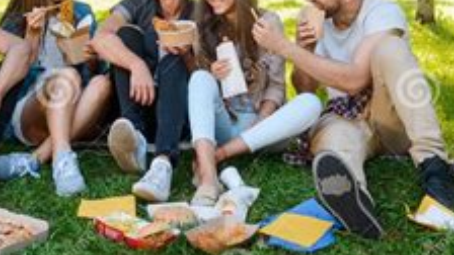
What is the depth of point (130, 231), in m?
3.596
